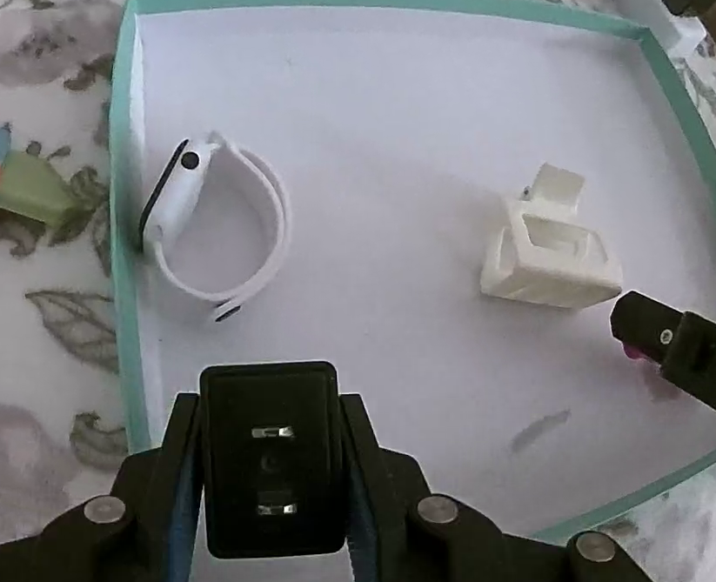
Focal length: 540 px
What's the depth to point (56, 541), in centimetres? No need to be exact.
6 centimetres

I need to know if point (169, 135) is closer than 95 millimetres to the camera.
no

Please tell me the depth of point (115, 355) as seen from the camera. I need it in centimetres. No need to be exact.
17 centimetres

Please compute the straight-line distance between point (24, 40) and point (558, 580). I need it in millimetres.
278 millimetres

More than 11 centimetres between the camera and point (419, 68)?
yes

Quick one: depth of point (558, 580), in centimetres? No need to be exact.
7 centimetres

